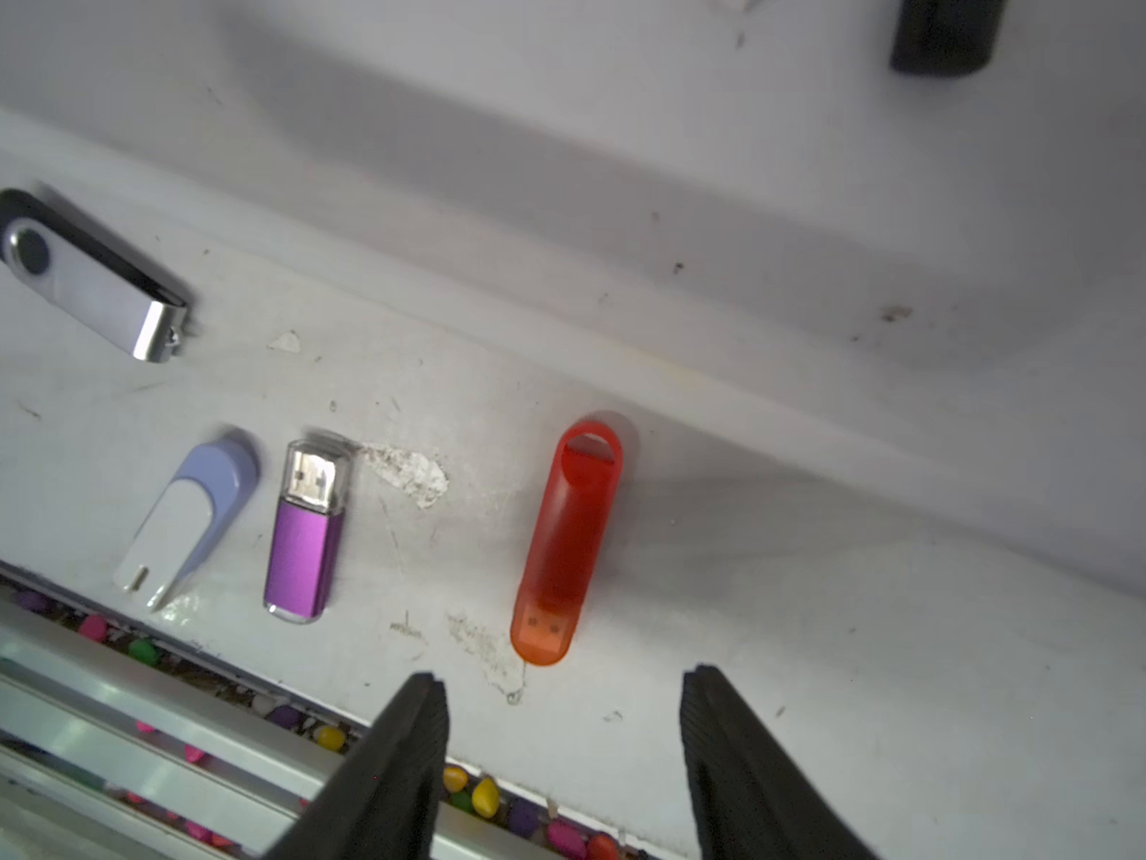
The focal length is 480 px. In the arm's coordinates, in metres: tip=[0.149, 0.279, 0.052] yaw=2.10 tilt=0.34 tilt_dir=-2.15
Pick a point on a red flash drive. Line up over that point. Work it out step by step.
Red flash drive: at (570, 544)
Spot straight below the gripper: (583, 606)
Error right in the image ≈ -0.003 m
Error up in the image ≈ 0.016 m
Image right, in the arm's axes = (cos(yaw), sin(yaw)) = (cos(2.10), sin(2.10)) = (-0.505, 0.863)
Image up, in the arm's axes = (-sin(yaw), cos(yaw)) = (-0.863, -0.505)
Move = error right · image right + error up · image up = -0.003 · (-0.505, 0.863) + 0.016 · (-0.863, -0.505) = (-0.012, -0.011) m
New position = tip + move = (0.149, 0.279) + (-0.012, -0.011) = (0.137, 0.268) m
Distance to move = √((-0.012)² + (-0.011)²) = 0.016 m
Lined up already (within 0.02 m)? 0.016 < 0.02, so yes
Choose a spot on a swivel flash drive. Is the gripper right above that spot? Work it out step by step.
Swivel flash drive: at (87, 274)
Spot straight below the gripper: (583, 606)
Error right in the image ≈ -0.133 m
Error up in the image ≈ 0.080 m
Image right, in the arm's axes = (cos(yaw), sin(yaw)) = (cos(2.10), sin(2.10)) = (-0.505, 0.863)
Image up, in the arm's axes = (-sin(yaw), cos(yaw)) = (-0.863, -0.505)
Move = error right · image right + error up · image up = -0.133 · (-0.505, 0.863) + 0.080 · (-0.863, -0.505) = (-0.002, -0.155) m
New position = tip + move = (0.149, 0.279) + (-0.002, -0.155) = (0.147, 0.124) m
Distance to move = √((-0.002)² + (-0.155)²) = 0.155 m
Lined up (within 0.02 m)? 0.155 ≥ 0.02, so no
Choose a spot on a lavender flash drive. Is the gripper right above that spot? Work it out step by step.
Lavender flash drive: at (186, 523)
Spot straight below the gripper: (583, 606)
Error right in the image ≈ -0.115 m
Error up in the image ≈ 0.016 m
Image right, in the arm's axes = (cos(yaw), sin(yaw)) = (cos(2.10), sin(2.10)) = (-0.505, 0.863)
Image up, in the arm's axes = (-sin(yaw), cos(yaw)) = (-0.863, -0.505)
Move = error right · image right + error up · image up = -0.115 · (-0.505, 0.863) + 0.016 · (-0.863, -0.505) = (0.044, -0.107) m
New position = tip + move = (0.149, 0.279) + (0.044, -0.107) = (0.193, 0.172) m
Distance to move = √(0.044² + (-0.107)²) = 0.116 m
Lined up (within 0.02 m)? 0.116 ≥ 0.02, so no
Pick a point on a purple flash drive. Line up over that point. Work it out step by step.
Purple flash drive: at (307, 537)
Spot straight below the gripper: (583, 606)
Error right in the image ≈ -0.078 m
Error up in the image ≈ 0.013 m
Image right, in the arm's axes = (cos(yaw), sin(yaw)) = (cos(2.10), sin(2.10)) = (-0.505, 0.863)
Image up, in the arm's axes = (-sin(yaw), cos(yaw)) = (-0.863, -0.505)
Move = error right · image right + error up · image up = -0.078 · (-0.505, 0.863) + 0.013 · (-0.863, -0.505) = (0.028, -0.074) m
New position = tip + move = (0.149, 0.279) + (0.028, -0.074) = (0.177, 0.205) m
Distance to move = √(0.028² + (-0.074)²) = 0.079 m
Lined up already (within 0.02 m)? 0.079 ≥ 0.02, so no
